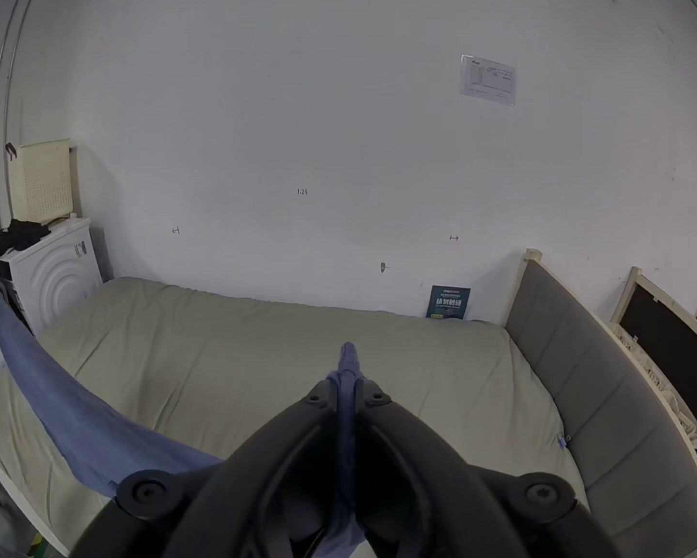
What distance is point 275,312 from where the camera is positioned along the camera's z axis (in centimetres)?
107.9

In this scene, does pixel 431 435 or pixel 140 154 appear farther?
pixel 140 154

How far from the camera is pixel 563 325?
0.67 meters

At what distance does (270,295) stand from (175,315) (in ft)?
1.42

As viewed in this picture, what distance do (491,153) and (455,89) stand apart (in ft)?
0.89

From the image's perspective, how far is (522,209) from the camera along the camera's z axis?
93.1cm

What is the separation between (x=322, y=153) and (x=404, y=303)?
70.3 cm

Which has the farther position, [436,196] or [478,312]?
[478,312]

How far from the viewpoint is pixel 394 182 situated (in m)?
0.96

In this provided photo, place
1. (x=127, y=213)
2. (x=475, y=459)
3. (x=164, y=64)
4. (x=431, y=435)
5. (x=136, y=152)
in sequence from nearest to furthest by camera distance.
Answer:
(x=431, y=435)
(x=475, y=459)
(x=164, y=64)
(x=136, y=152)
(x=127, y=213)

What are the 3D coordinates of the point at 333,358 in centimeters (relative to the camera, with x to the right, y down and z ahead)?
(-4.8, 25.9, 87.3)

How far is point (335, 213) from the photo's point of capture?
3.389 ft

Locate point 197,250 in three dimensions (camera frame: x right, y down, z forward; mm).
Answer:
(-709, -129, 1159)

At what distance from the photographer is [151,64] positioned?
774 millimetres

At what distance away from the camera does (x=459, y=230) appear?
101.0 centimetres

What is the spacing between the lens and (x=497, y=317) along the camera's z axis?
114.1cm

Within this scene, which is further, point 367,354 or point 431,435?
point 367,354

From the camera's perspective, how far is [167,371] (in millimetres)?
711

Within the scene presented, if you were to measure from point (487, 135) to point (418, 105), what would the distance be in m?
0.28

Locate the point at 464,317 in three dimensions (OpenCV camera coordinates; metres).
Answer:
(0.529, 0.176, 1.168)

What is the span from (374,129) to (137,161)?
3.704ft

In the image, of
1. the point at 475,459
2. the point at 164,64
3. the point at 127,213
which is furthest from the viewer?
the point at 127,213

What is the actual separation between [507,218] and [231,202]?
1.13 m
